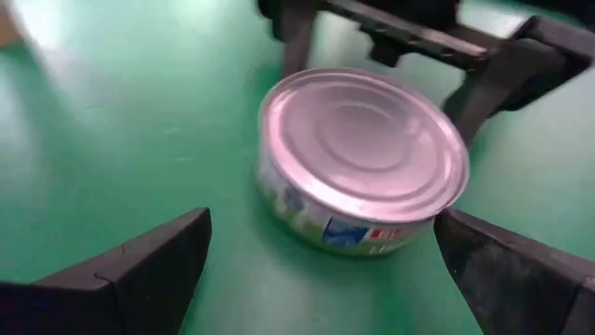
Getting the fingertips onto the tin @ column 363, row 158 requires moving 1.3 cm right, 2.2 cm up and 0.9 cm forward.
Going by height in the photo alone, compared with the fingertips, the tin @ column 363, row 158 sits higher.
